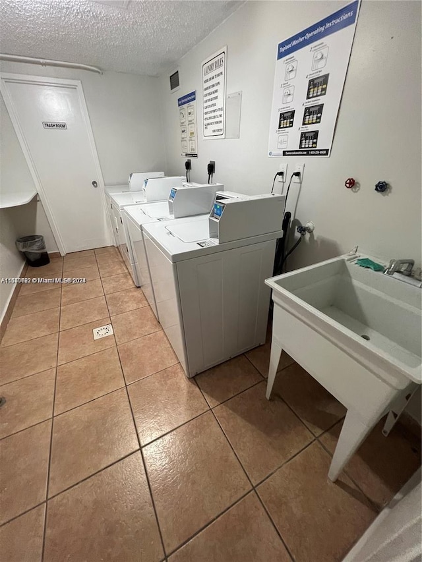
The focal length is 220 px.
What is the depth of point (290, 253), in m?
1.59
